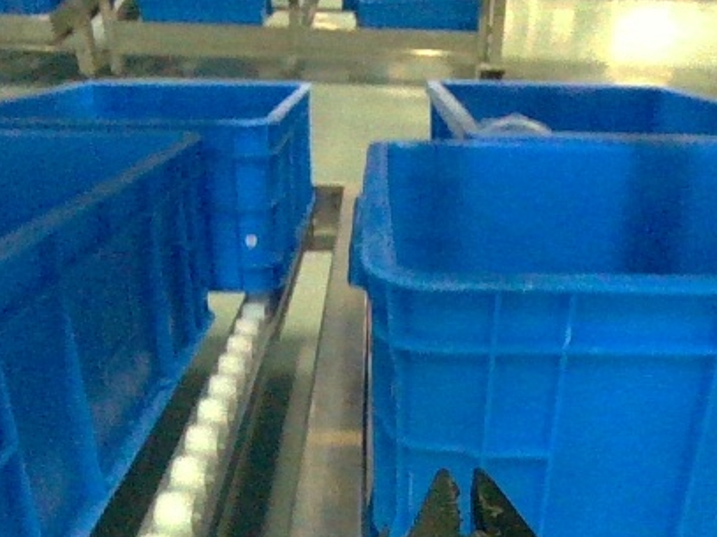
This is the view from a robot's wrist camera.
* **the box seen at x=668, y=377 distance from viewpoint:** 272 mm
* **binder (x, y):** Not in frame
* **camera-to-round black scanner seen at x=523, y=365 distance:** Can't see any round black scanner
